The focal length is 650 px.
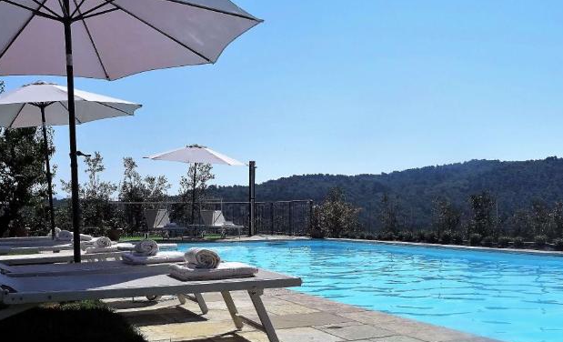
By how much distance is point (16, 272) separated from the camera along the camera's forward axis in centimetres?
424

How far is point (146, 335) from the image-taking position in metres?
4.53

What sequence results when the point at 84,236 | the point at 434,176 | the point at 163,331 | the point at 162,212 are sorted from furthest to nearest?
the point at 434,176, the point at 162,212, the point at 84,236, the point at 163,331

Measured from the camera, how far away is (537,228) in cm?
1656

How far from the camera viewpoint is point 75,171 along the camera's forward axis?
16.0 ft

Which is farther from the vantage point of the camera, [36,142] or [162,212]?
[162,212]

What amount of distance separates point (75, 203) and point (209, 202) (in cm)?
1449

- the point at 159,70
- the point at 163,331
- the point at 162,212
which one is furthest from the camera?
the point at 162,212

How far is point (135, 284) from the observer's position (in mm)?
3863

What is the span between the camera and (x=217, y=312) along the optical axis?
5.58 m

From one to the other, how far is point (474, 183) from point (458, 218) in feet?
65.8

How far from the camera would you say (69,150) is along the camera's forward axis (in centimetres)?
505

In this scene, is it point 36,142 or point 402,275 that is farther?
point 36,142

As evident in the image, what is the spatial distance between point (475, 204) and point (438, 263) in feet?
14.7

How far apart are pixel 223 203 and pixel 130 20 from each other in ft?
48.3

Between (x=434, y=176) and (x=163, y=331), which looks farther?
(x=434, y=176)

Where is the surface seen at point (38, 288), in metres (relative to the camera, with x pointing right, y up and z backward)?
(-1.34, -0.65, -3.59)

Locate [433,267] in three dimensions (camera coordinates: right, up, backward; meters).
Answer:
(2.90, -1.84, -12.69)

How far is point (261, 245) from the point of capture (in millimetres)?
17249

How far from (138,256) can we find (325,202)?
14700 millimetres

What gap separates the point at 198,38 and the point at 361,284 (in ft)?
18.7

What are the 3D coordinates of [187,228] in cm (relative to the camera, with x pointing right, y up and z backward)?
(-250, -153, -1734)

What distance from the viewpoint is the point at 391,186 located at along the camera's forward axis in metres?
38.5
